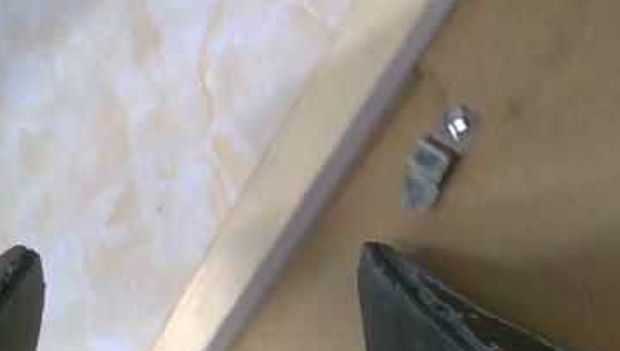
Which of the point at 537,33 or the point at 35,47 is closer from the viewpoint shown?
the point at 537,33

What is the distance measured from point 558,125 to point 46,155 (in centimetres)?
19.1

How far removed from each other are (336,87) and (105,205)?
0.115m

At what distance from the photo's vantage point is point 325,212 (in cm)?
16.4

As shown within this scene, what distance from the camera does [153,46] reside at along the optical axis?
224 millimetres

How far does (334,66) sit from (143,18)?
3.85 inches

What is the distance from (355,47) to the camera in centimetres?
15.0

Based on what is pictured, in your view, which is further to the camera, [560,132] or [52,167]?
[52,167]

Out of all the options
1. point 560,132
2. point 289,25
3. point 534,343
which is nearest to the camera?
point 534,343

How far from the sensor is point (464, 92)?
14.3 cm

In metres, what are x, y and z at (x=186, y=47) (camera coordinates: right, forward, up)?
(-0.036, 0.214, 0.037)

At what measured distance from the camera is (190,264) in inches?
8.29

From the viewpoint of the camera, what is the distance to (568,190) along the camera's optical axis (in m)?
0.131

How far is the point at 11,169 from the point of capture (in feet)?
0.922

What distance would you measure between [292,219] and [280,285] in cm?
1.9

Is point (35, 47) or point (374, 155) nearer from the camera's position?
point (374, 155)

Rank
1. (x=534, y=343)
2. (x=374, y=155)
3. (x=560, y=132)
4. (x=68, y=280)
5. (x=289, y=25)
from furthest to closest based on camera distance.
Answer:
(x=68, y=280) > (x=289, y=25) > (x=374, y=155) > (x=560, y=132) > (x=534, y=343)

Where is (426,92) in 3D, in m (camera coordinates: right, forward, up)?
(0.022, 0.148, 0.016)

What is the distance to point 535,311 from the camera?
0.135 metres

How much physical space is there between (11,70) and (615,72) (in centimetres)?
23.0

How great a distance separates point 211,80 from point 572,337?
4.58 inches

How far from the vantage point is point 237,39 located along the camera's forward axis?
0.200 metres

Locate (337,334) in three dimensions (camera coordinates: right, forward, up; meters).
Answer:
(0.005, 0.162, -0.034)
